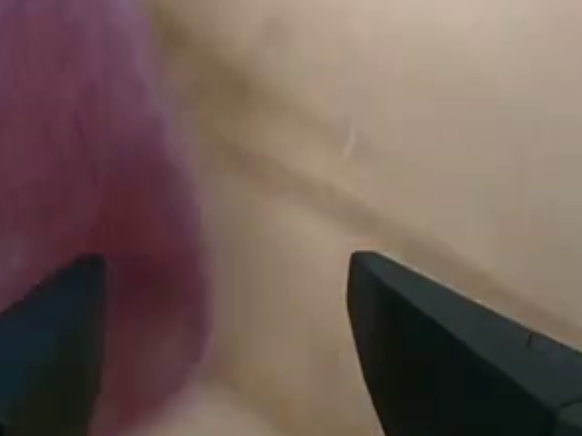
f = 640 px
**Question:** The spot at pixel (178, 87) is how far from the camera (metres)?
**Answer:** about 0.154 metres

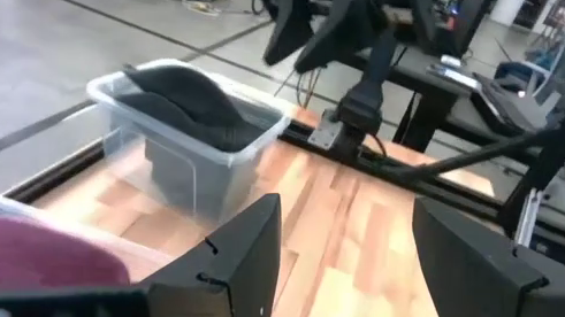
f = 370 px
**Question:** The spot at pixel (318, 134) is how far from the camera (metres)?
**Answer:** about 1.034 metres

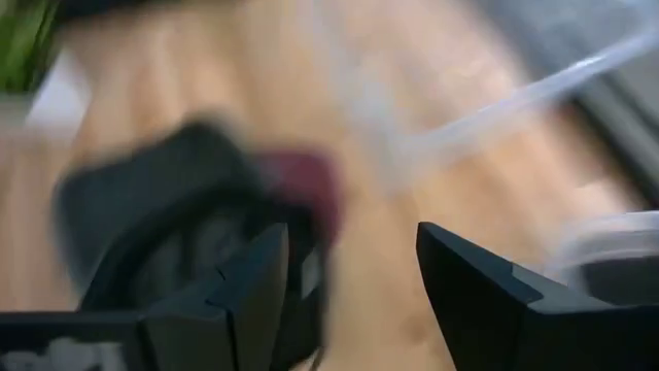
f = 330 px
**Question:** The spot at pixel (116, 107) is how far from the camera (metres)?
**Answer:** about 0.398 metres

